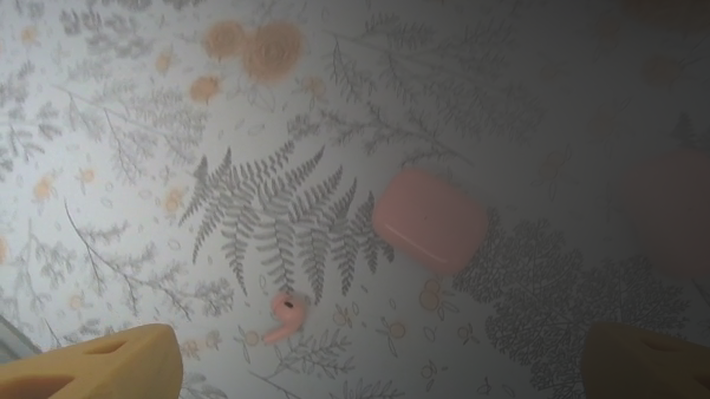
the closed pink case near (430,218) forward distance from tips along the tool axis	142 mm
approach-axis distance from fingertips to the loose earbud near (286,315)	131 mm
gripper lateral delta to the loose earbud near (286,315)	53 mm to the left
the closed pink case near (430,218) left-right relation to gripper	Right
